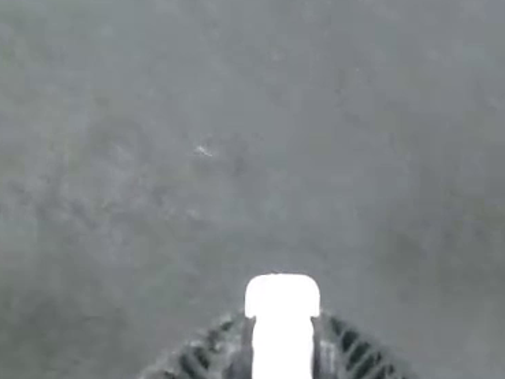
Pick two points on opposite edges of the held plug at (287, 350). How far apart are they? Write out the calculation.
Physical size ~ 1.2 cm
Edges: (252, 350), (314, 350)
Apparent size = 314 - 252 = 62 px
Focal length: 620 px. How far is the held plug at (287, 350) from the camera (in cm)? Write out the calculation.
Depth = focal length * physical size / apparent size = 620 * 1.2 / 62 = 12.0 cm
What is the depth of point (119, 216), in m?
0.182
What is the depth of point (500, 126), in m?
0.184
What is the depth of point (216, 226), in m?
0.183
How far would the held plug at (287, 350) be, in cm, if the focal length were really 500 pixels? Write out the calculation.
Depth = focal length * physical size / apparent size = 500 * 1.2 / 62 = 9.7 cm
